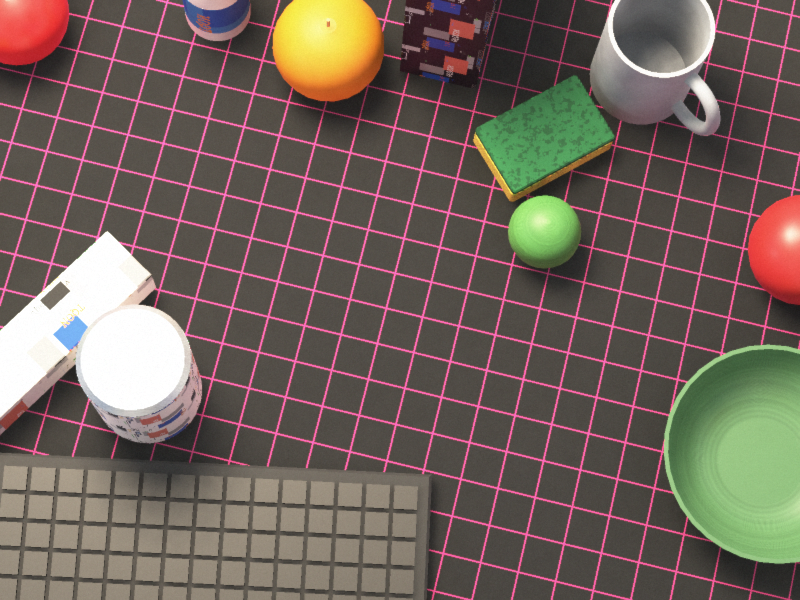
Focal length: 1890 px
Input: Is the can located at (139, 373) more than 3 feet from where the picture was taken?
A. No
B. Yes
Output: B.
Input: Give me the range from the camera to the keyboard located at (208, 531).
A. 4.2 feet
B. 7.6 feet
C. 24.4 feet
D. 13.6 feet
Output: A.
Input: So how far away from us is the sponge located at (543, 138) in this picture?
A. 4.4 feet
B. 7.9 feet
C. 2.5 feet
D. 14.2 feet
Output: A.
